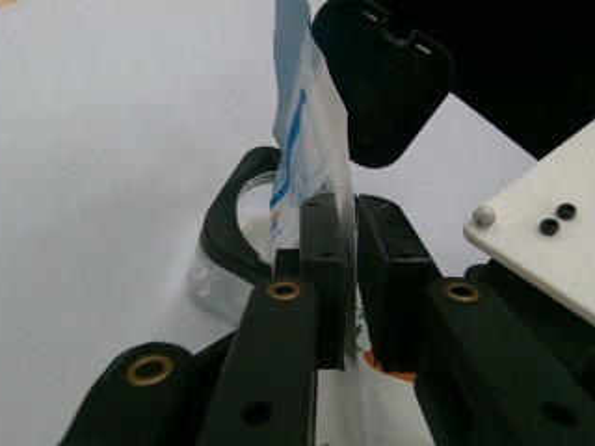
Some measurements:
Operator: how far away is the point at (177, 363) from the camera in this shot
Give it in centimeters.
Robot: 6.1
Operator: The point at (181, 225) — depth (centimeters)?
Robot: 27.2
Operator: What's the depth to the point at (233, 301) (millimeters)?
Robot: 246
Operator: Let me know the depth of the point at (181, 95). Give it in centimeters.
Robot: 32.9
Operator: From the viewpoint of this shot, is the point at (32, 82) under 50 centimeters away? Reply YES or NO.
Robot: YES
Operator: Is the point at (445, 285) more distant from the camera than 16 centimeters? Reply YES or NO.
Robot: NO
